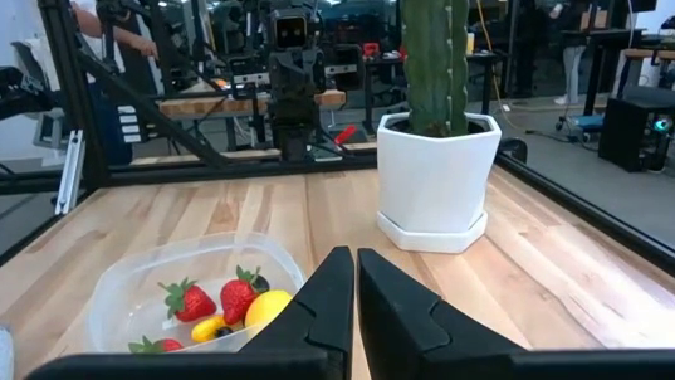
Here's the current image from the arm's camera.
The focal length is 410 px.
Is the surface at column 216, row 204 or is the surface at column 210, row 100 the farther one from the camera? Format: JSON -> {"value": "surface at column 210, row 100"}
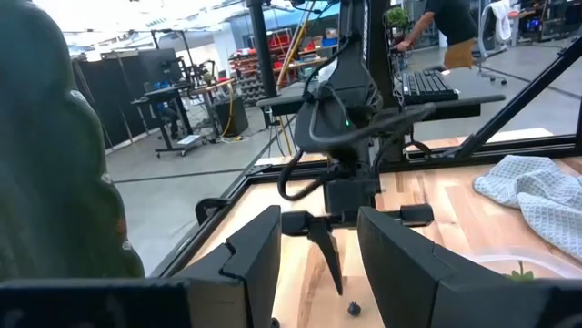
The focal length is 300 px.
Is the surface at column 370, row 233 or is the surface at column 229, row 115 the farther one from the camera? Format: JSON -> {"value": "surface at column 229, row 115"}
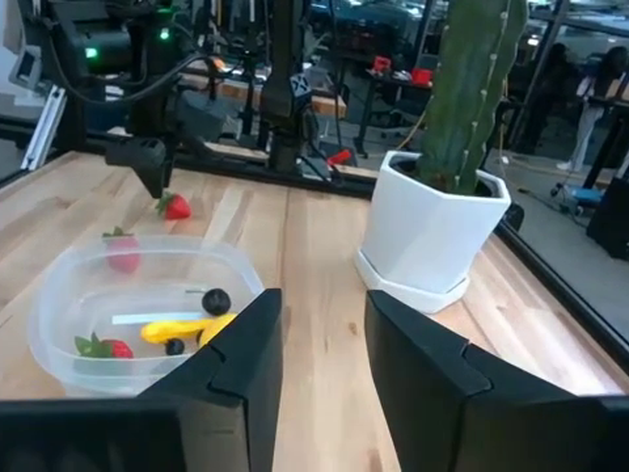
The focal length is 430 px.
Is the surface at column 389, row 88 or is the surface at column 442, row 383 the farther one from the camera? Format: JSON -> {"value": "surface at column 389, row 88"}
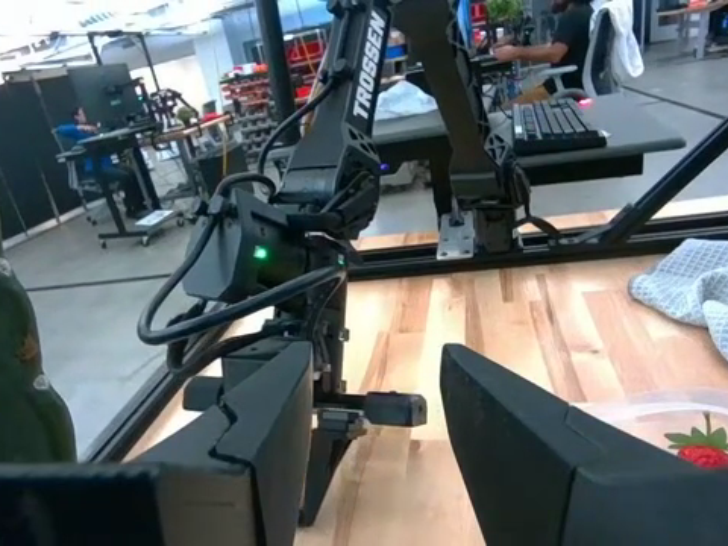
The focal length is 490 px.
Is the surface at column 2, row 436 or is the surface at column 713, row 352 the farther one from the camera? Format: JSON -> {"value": "surface at column 713, row 352"}
